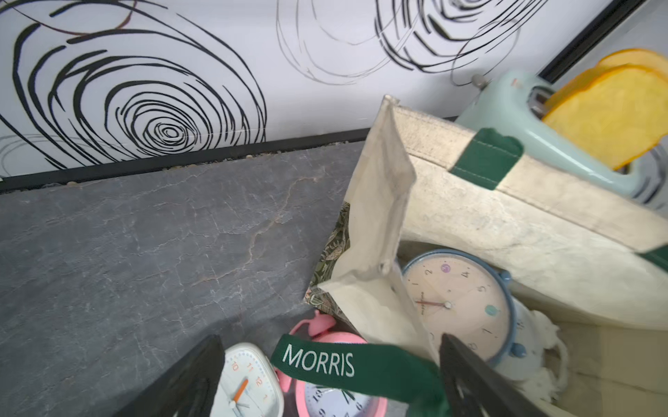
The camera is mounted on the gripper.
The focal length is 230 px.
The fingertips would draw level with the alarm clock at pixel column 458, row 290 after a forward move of 13.7 cm.
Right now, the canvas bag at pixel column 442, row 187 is 16.6 cm from the gripper tips.
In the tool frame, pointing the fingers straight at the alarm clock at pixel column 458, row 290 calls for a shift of 14.4 cm right and 10.8 cm down.
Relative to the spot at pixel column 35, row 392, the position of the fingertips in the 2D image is higher.
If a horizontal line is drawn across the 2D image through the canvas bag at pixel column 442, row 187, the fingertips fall below it.
